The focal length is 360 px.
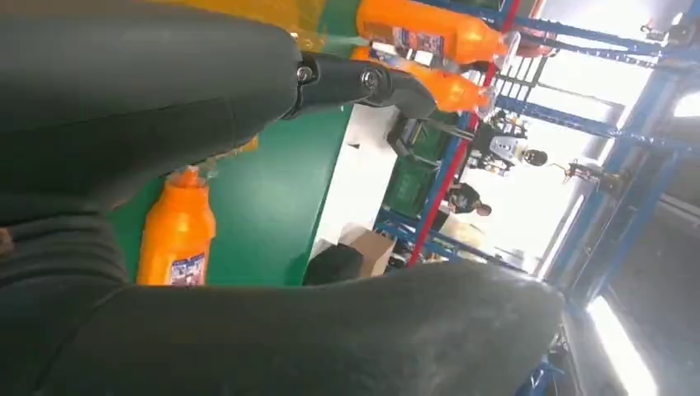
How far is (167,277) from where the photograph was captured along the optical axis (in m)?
0.40

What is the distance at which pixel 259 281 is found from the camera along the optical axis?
2.481 feet

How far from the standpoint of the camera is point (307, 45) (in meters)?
0.58

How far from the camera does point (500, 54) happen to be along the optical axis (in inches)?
25.02
